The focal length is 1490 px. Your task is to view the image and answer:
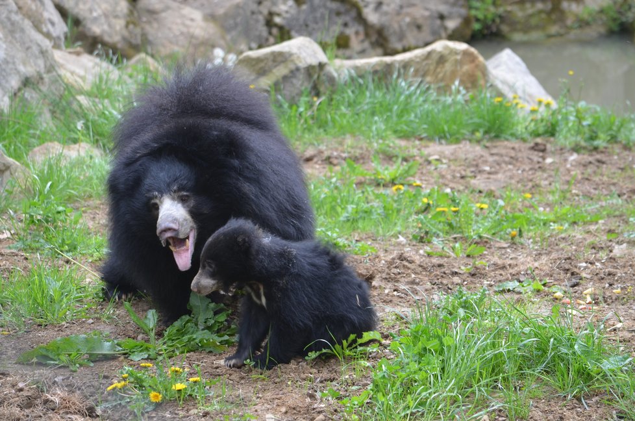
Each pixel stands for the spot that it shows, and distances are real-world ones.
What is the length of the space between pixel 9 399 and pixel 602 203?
270 inches

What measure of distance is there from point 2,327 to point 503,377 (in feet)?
9.25

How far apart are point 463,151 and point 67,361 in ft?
27.0

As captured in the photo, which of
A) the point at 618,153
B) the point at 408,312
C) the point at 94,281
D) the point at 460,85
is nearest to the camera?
the point at 408,312

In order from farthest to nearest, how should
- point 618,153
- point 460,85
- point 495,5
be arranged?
1. point 495,5
2. point 460,85
3. point 618,153

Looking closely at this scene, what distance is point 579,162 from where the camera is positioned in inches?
544

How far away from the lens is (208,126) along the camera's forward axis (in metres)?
7.42

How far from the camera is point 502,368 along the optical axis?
20.0 feet

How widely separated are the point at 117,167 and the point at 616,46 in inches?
886

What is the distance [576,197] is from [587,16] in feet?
61.5

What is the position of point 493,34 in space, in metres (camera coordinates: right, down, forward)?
(3.58, -3.58, 30.33)

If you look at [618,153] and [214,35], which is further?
[214,35]

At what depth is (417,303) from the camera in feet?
22.5

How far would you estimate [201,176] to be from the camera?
7.18m

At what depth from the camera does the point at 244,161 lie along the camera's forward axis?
7254 millimetres

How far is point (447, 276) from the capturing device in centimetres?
893

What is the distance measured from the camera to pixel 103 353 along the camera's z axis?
6.88 m

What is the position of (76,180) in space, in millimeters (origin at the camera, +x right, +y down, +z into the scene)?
(-1868, -229, 11602)

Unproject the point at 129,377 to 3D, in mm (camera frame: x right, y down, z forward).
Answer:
(-788, 698, 6262)

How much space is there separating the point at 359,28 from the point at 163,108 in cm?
1633

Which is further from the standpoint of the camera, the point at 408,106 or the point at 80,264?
the point at 408,106

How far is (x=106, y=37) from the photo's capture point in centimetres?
1955

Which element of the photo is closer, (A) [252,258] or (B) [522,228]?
(A) [252,258]
